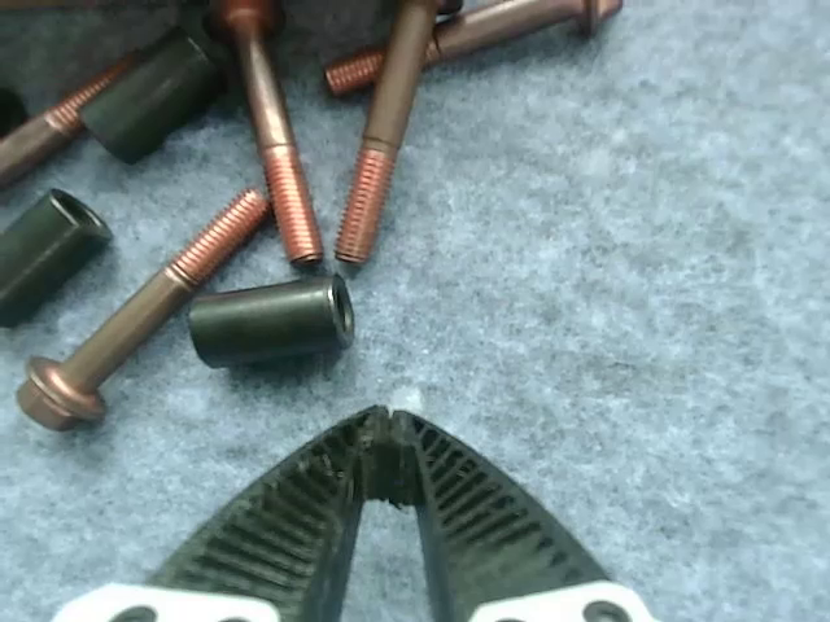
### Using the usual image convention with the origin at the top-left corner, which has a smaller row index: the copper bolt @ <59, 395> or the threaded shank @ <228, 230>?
The threaded shank.

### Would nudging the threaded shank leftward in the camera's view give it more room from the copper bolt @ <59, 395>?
No.

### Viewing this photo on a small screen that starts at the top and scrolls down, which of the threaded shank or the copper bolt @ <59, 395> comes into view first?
The threaded shank.

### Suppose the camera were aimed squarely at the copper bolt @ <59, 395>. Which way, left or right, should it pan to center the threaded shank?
Right.

